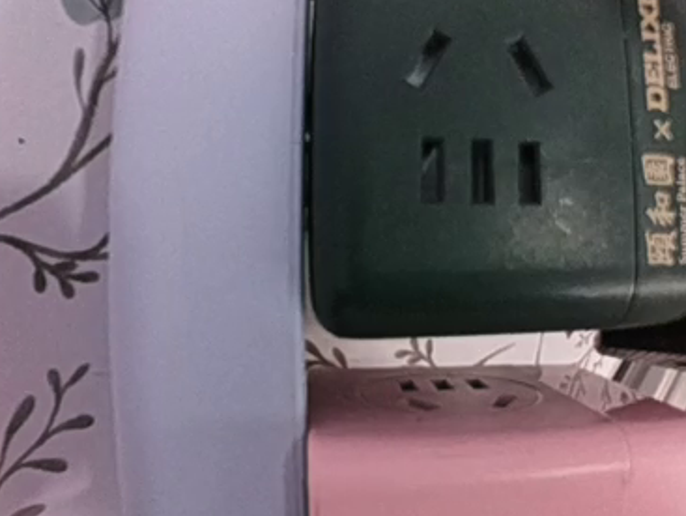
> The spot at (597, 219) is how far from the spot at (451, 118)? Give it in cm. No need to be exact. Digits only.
2
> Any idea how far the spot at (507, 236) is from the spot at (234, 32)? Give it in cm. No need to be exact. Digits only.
4
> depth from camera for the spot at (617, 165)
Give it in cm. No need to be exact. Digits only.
8
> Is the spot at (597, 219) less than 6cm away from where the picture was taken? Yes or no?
no
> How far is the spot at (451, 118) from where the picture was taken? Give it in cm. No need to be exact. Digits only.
8
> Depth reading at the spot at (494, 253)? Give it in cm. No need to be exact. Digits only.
8
